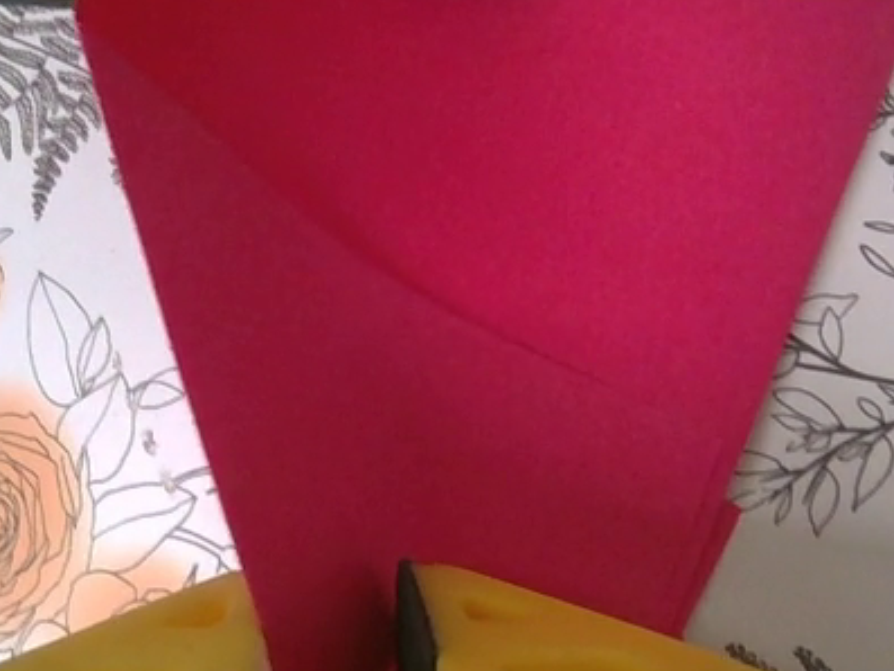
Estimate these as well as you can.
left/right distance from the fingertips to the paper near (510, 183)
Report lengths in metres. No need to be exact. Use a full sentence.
For the fingers to line up with the paper near (510, 183), the hand should shift 0.02 m to the right.
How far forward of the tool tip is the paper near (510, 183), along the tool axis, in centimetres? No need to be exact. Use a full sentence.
For the fingertips to be even with the paper near (510, 183), the arm must advance 4 cm.
